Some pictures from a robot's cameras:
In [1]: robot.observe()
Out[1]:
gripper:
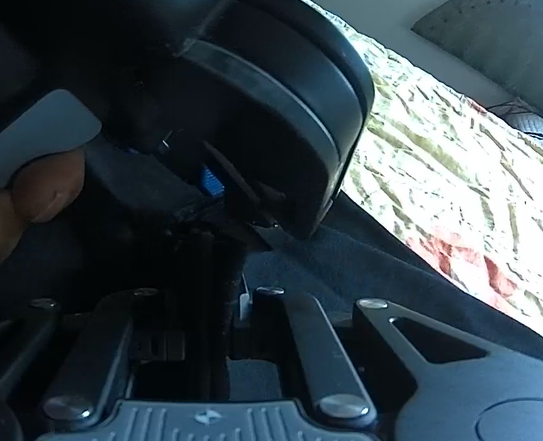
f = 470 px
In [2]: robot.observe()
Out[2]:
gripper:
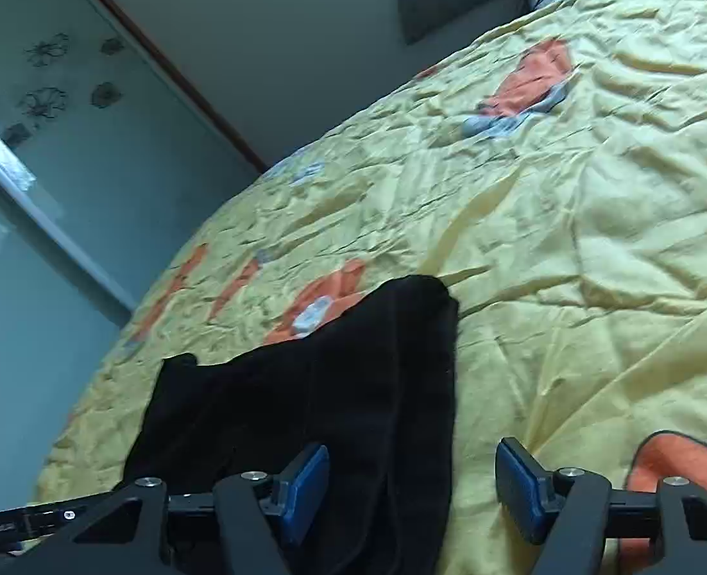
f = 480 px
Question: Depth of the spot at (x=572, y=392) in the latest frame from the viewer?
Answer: 13.3 cm

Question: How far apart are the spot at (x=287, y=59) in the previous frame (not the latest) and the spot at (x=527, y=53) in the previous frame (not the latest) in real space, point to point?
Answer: 147.5 cm

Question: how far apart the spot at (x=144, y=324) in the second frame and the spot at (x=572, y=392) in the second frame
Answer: 71.4 cm

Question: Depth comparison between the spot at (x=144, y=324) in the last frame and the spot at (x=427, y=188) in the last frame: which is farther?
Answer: the spot at (x=144, y=324) in the last frame

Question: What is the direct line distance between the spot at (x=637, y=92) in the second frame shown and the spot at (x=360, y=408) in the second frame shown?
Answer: 23.5 cm

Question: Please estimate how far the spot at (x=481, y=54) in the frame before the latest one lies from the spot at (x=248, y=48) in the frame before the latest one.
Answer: 147.2 cm

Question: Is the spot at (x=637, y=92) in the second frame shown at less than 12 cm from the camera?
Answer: no

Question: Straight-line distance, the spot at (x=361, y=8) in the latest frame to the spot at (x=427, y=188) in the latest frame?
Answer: 123.0 cm

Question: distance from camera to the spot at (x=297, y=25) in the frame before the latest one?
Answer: 8.3 cm

